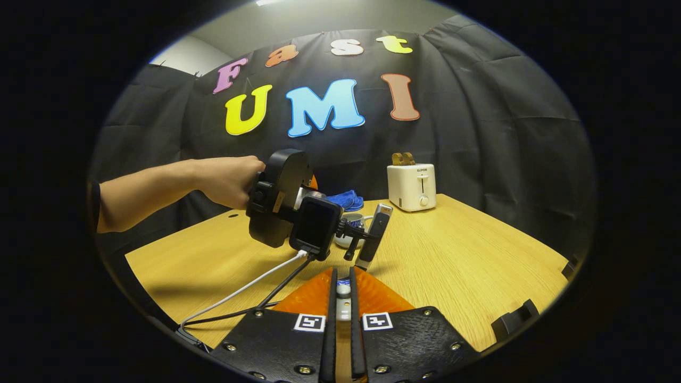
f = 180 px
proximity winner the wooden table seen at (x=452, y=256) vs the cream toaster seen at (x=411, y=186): The wooden table
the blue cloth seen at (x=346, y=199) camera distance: 66.4 cm
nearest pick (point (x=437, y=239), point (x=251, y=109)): Point (x=437, y=239)
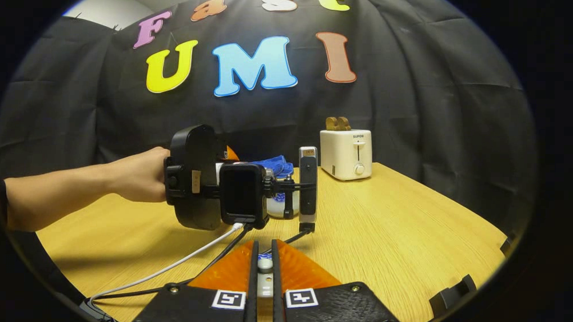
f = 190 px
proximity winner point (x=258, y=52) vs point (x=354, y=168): Point (x=354, y=168)
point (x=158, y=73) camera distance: 62.3 cm
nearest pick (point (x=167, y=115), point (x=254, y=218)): Point (x=254, y=218)
